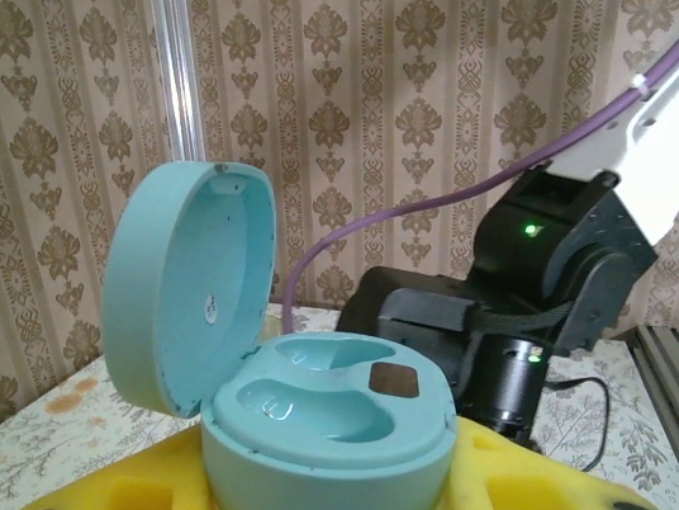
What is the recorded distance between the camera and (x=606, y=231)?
0.830ft

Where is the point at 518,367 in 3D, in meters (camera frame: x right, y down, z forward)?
(0.097, 0.061, 0.268)

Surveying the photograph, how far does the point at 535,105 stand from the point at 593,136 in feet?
1.47

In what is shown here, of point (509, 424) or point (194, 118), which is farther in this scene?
point (194, 118)

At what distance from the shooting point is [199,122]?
2.781 ft

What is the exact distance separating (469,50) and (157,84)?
1.604 feet

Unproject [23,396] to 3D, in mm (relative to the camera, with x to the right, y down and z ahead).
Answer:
(-395, 176, 593)

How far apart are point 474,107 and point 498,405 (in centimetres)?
54.2

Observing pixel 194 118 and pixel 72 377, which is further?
pixel 194 118

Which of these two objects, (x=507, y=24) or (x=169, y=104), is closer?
(x=507, y=24)

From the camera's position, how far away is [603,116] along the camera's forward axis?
282 millimetres

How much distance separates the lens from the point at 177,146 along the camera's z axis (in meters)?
0.85

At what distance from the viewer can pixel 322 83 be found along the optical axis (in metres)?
0.77

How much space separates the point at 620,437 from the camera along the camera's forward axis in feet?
1.65

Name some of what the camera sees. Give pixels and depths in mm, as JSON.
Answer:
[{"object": "light blue charging case", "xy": [319, 447], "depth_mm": 61}]

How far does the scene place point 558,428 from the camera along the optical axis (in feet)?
1.71

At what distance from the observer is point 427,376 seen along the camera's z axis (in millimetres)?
88

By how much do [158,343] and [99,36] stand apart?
76.1 centimetres
